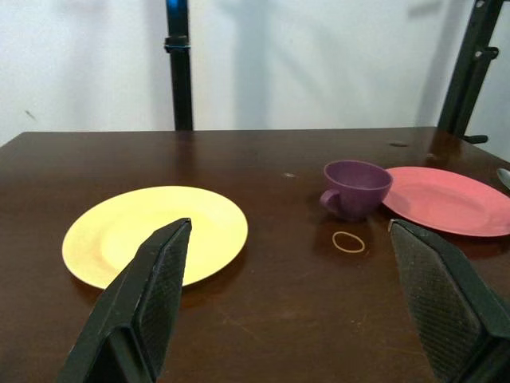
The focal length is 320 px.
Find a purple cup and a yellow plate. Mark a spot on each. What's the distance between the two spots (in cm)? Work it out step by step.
Purple cup: at (363, 191), depth ≈ 39.8 cm
Yellow plate: at (103, 239), depth ≈ 35.2 cm
Offset across the image ≈ 30.3 cm
Depth offset = 39.8 − 35.2 = 4.6 cm
Straight-line distance = √(offset across the image² + depth offset²) = √(30.3² + 4.6²) = 30.6 cm
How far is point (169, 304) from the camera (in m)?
0.08
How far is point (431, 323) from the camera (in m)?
0.08
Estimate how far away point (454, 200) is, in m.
0.47
